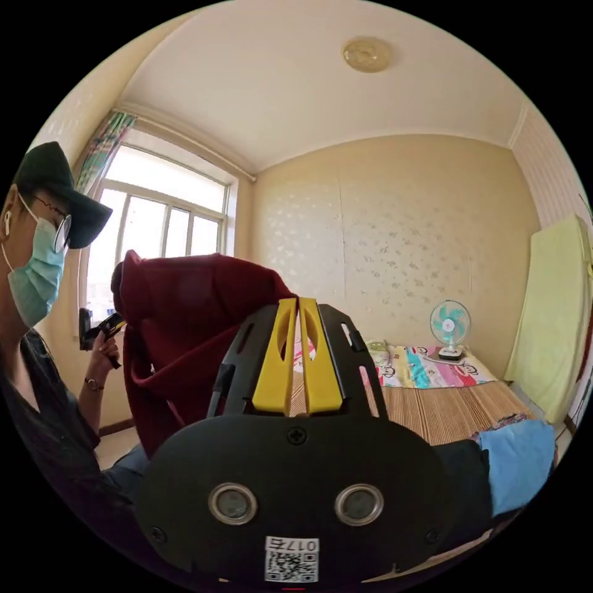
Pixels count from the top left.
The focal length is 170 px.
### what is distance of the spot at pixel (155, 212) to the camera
approx. 136 cm

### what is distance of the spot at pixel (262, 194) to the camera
approx. 221 cm

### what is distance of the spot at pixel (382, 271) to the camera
approx. 156 cm

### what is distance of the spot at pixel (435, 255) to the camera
approx. 130 cm

